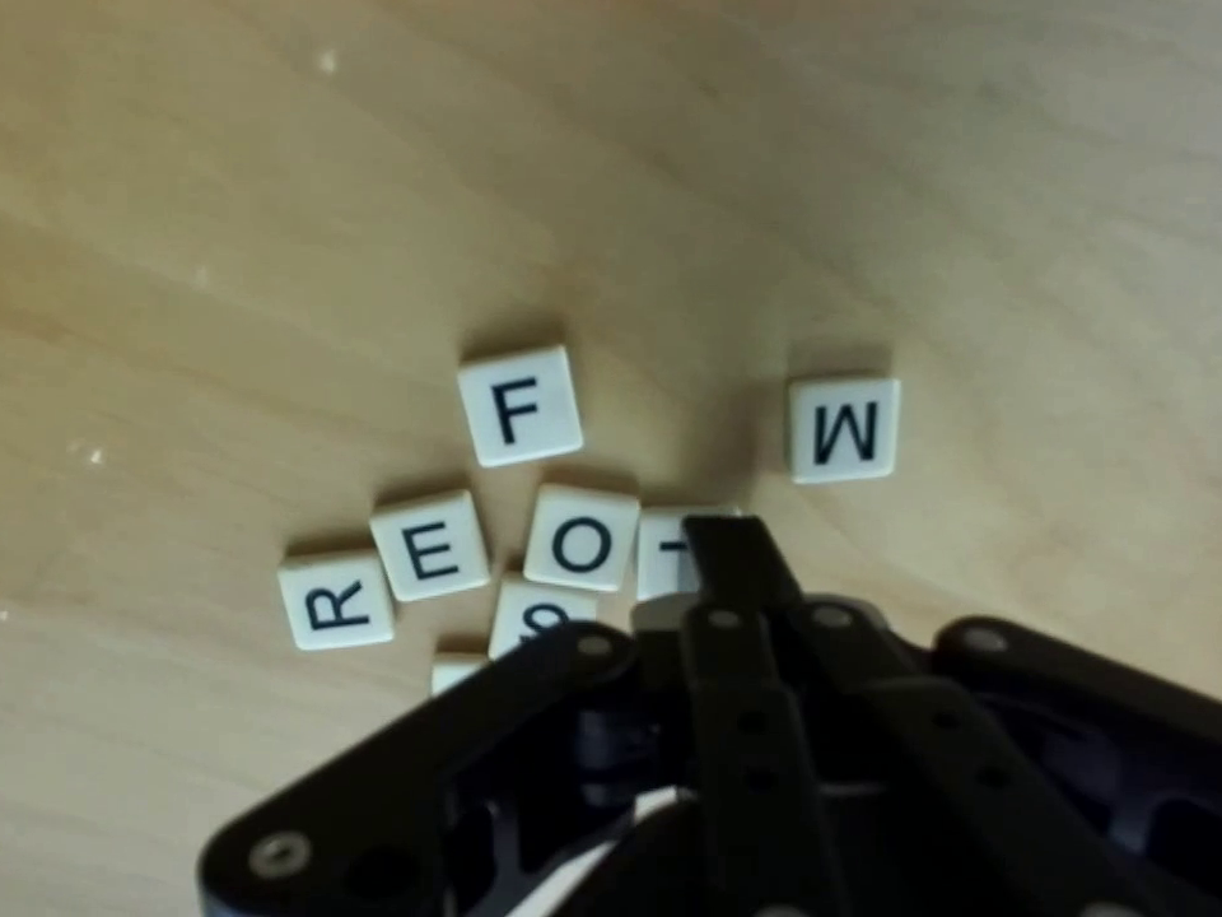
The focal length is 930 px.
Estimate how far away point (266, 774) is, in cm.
19.5
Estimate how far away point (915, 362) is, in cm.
16.4
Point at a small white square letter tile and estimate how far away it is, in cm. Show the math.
Position in the image: (845, 409)
Endpoints: (789, 431), (898, 431)
Size in pixels = 898 − 789 = 109 px
Real size ≈ 1.9 cm
Depth = focal length × real size / size in pixels = 930 × 1.9 / 109 = 16.2 cm
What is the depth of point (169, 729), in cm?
18.9
